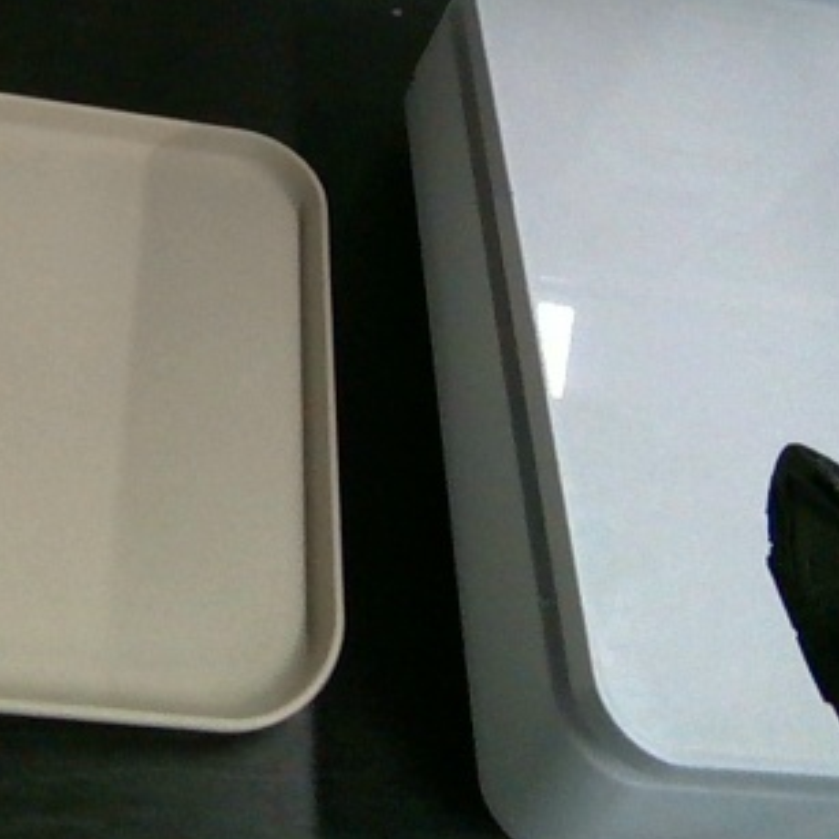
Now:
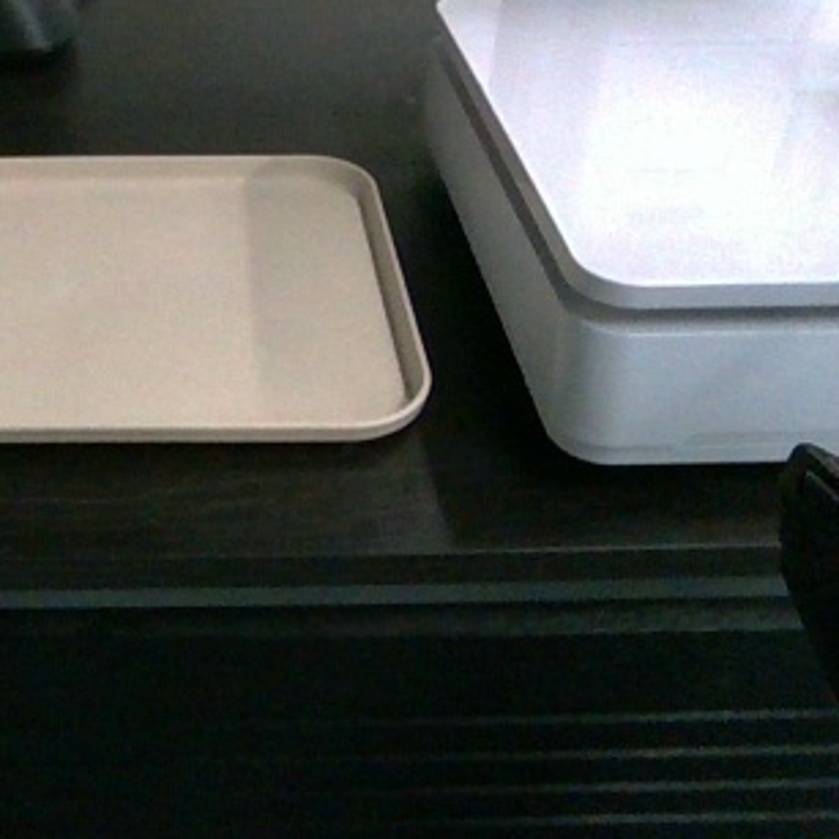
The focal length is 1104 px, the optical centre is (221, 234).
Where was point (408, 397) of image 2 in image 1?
[308, 661]
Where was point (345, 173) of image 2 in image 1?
[289, 169]
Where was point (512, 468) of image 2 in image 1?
[421, 791]
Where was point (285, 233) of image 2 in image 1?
[191, 273]
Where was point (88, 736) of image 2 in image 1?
out of view
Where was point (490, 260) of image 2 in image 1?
[458, 452]
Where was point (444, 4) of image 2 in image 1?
out of view
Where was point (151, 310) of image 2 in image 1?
out of view
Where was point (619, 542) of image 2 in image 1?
out of view
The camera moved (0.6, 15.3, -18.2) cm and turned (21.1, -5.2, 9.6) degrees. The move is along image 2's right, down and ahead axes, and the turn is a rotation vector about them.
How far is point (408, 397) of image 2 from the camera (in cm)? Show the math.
Match in image 1: (308, 661)
Lens distortion: small
With the camera's turn undone = (308, 661) rotated by (-21.1, 5.2, -9.6) degrees = (577, 1209)
Disparity in y = 1209 - 397 = 812 px
Pixels from centre = 1209 - 234 = 975 px
Depth = (focal length * move down - pixels from centre * move ahead) / disparity = (1104 * 15.3 - 975 * (-18.2)) / 812 = (16891.2 - (-17745)) / 812 = 34636.2 / 812 = 42.7 cm
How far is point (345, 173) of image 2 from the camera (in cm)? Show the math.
Match in image 1: (289, 169)
Lens distortion: small
With the camera's turn undone = (289, 169) rotated by (-21.1, 5.2, -9.6) degrees = (420, 566)
Disparity in y = 566 - 173 = 393 px
Pixels from centre = 566 - 234 = 332 px
Depth = (focal length * move down - pixels from centre * move ahead) / disparity = (1104 * 15.3 - 332 * (-18.2)) / 393 = (16891.2 - (-6042.4)) / 393 = 22933.6 / 393 = 58.4 cm
